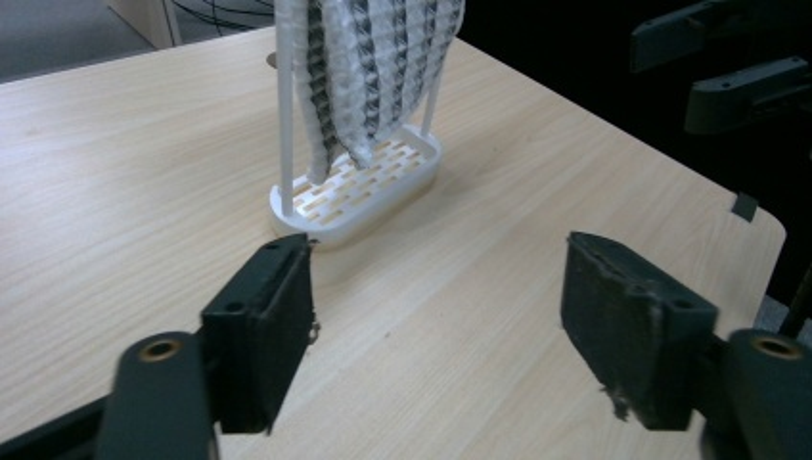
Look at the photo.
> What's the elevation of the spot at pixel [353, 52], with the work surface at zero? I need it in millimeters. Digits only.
150
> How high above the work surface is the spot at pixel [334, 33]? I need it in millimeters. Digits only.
156
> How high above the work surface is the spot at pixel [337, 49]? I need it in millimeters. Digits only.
150
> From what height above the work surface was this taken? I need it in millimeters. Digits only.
246
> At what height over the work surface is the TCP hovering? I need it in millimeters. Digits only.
160
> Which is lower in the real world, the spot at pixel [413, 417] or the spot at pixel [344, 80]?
spot at pixel [413, 417]
